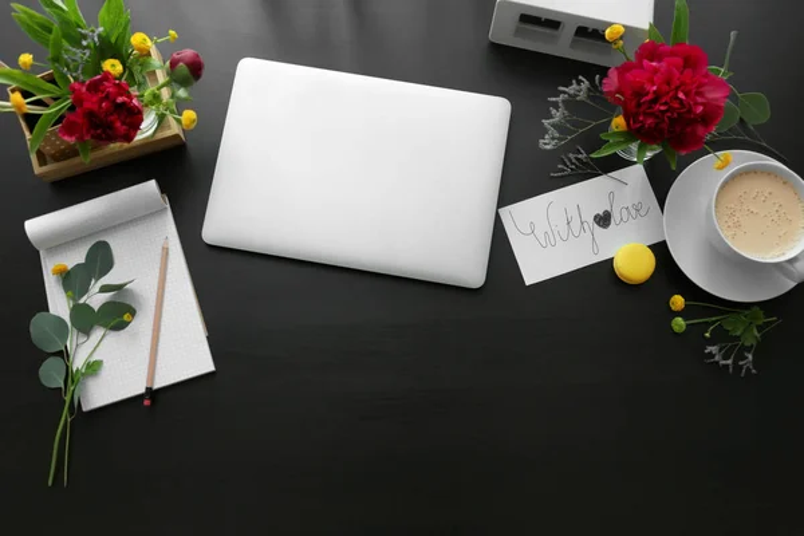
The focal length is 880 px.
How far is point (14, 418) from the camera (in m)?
0.970
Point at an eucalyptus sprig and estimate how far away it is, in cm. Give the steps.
Position in the image: (77, 335)
Edges: (47, 483), (98, 241)
Span in the image = √((98 − 47)² + (483 − 241)²) = 247 px
True span ≈ 27.3 cm
Distance from the camera = focal length × true span / span in the image = 880 × 27.3 / 247 = 97.3 cm
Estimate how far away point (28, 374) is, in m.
0.979
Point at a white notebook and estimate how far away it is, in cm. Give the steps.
Position in the image: (141, 264)
Edges: (95, 200), (162, 385)
Span in the image = √((162 − 95)² + (385 − 200)²) = 197 px
True span ≈ 22.2 cm
Distance from the camera = focal length × true span / span in the image = 880 × 22.2 / 197 = 99.2 cm
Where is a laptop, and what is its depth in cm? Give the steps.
Position in the image: (358, 173)
Edges: (221, 152), (497, 192)
Span in the image = √((497 − 221)² + (192 − 152)²) = 279 px
True span ≈ 32.2 cm
Distance from the camera = focal length × true span / span in the image = 880 × 32.2 / 279 = 101.6 cm
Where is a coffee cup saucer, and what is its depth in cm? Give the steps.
Position in the image: (700, 245)
Edges: (682, 172), (745, 302)
Span in the image = √((745 − 682)² + (302 − 172)²) = 144 px
True span ≈ 16.6 cm
Distance from the camera = focal length × true span / span in the image = 880 × 16.6 / 144 = 101.4 cm
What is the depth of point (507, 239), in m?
1.017
